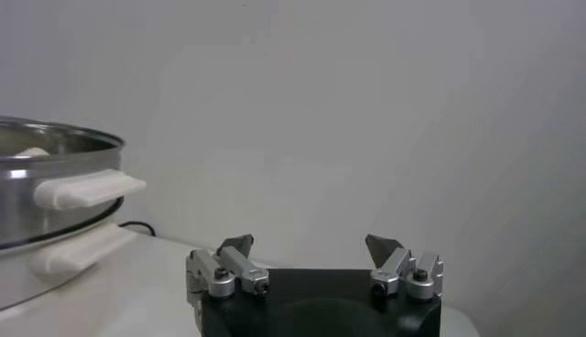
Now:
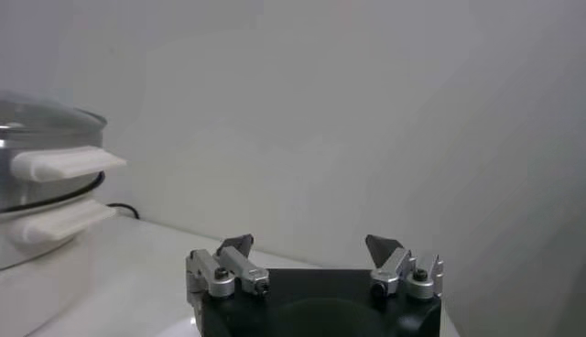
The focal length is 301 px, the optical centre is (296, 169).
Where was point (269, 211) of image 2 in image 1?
[287, 226]
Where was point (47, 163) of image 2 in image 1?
[69, 192]
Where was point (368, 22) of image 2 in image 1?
[384, 31]
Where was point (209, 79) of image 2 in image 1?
[222, 93]
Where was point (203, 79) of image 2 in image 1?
[217, 94]
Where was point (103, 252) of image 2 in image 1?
[121, 273]
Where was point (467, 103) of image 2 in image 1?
[490, 109]
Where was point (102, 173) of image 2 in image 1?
[122, 197]
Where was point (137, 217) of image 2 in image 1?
[153, 234]
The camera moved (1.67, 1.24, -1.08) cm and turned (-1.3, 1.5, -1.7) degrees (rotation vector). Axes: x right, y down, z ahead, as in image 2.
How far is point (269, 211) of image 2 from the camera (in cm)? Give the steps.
In image 1: (287, 226)
Lens distortion: small
Corrected for the turn = (287, 226) rotated by (1.3, -1.5, 1.7) degrees = (278, 219)
Parallax in x = 278 - 269 = 9 px, too small to triangulate
Estimated depth ~ 56.6 cm
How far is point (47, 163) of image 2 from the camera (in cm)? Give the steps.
In image 1: (69, 192)
Lens distortion: small
Corrected for the turn = (69, 192) rotated by (1.3, -1.5, 1.7) degrees = (56, 179)
Parallax in y = 179 - 163 = 16 px
Pixels from centre = 179 - 169 = 10 px
Depth = (focal length * move down - pixels from centre * move ahead) / parallax = (301 * 1.24 - 10 * (-1.08)) / 16 = (373.24 - (-10.8)) / 16 = 384.04 / 16 = 24.0 cm
